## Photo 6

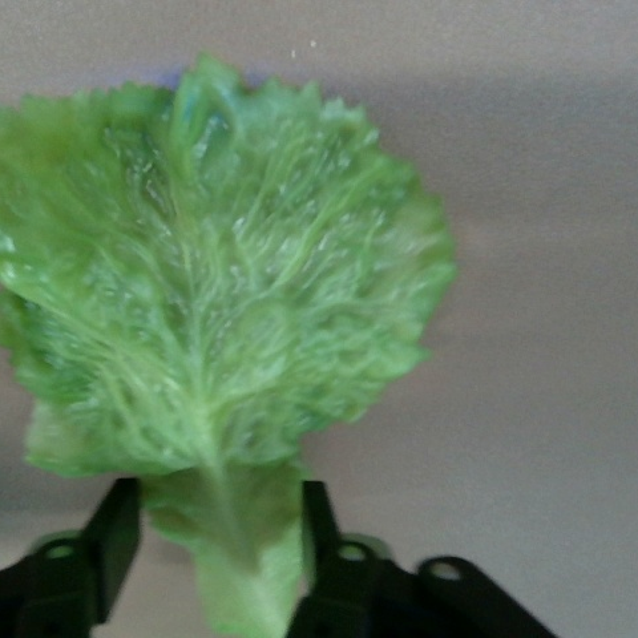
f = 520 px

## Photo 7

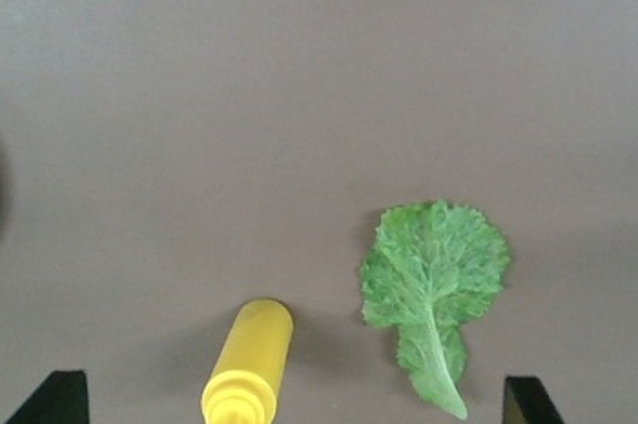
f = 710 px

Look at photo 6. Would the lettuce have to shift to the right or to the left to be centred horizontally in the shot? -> right
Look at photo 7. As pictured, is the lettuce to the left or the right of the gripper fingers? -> right
